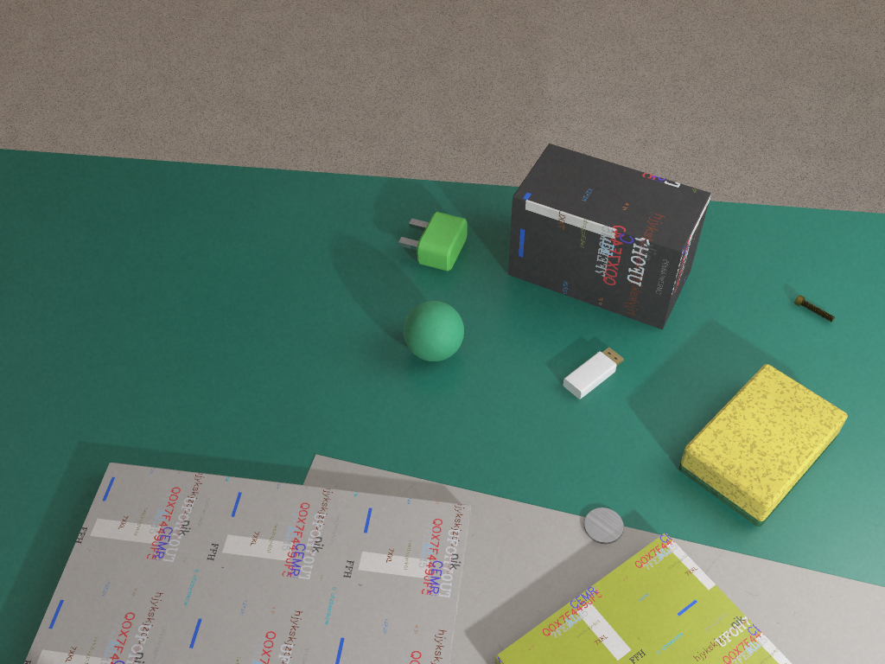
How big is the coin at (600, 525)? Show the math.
Actual span ~ 2.4 cm
Edge pixels: (584, 525), (623, 525)
Apparent span = 623 - 584 = 39 px
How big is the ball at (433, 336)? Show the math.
Actual span ~ 4.1 cm
Edge pixels: (433, 301), (433, 360)
Apparent span = 360 - 301 = 59 px
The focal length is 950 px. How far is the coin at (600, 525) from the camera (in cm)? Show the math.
Depth = focal length * actual span / apparent span = 950 * 2.4 / 39 = 58.5 cm
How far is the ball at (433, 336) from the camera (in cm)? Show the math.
Depth = focal length * actual span / apparent span = 950 * 4.1 / 59 = 66.0 cm
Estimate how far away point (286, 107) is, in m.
2.04
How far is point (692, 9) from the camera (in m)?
2.25
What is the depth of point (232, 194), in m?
0.80
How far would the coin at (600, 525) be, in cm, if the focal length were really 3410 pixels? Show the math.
Depth = focal length * actual span / apparent span = 3410 * 2.4 / 39 = 209.8 cm
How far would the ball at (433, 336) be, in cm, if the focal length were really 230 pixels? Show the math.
Depth = focal length * actual span / apparent span = 230 * 4.1 / 59 = 16.0 cm
